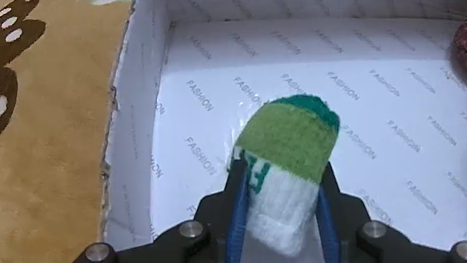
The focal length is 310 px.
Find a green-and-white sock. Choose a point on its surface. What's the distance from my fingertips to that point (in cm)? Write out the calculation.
Where the fingertips would meet: at (277, 171), depth ≈ 13.1 cm
Green-and-white sock: at (286, 143), depth ≈ 10.3 cm
Forward = object depth − fingertip depth = 10.3 − 13.1 = -2.8 cm
Right of the fingertips ≈ 0.3 cm
Down from the fingertips ≈ -1.7 cm
Total distance = √(forward² + right² + down²) = √((-2.8)² + 0.3² + (-1.7)²) = 3.3 cm
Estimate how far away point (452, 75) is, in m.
0.185
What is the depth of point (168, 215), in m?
0.127
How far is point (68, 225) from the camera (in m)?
0.115
